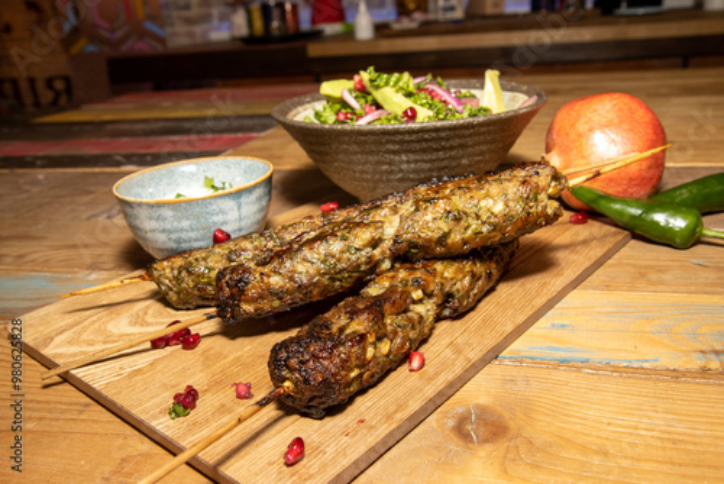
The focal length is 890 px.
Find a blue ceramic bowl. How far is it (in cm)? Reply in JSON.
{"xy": [193, 205], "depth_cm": 51.5}
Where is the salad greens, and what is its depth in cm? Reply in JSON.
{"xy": [401, 99], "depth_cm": 58.5}
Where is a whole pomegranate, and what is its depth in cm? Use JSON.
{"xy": [605, 142], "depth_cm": 58.4}
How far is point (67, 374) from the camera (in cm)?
46.1
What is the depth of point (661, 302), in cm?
48.4
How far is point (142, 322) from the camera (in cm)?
50.1
